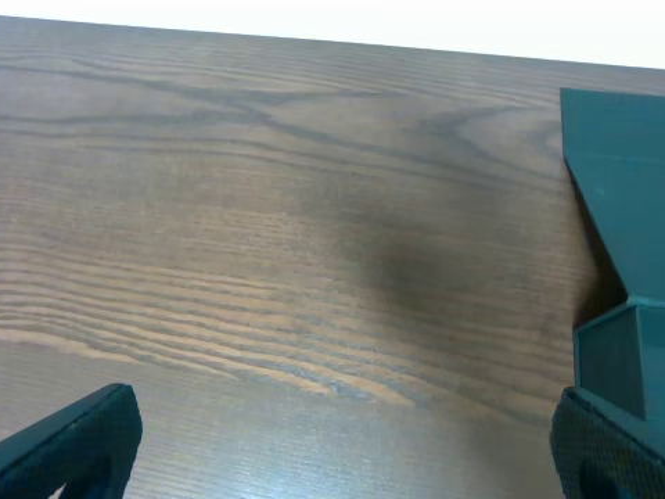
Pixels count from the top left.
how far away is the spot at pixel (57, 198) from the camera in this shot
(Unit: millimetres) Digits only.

422

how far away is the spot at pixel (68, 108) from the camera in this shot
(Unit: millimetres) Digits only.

464

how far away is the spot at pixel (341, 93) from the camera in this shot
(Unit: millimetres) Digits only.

450

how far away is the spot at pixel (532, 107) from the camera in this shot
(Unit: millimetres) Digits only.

430

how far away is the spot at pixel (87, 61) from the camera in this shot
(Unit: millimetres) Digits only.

489

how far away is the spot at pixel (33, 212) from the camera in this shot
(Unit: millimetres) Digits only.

417

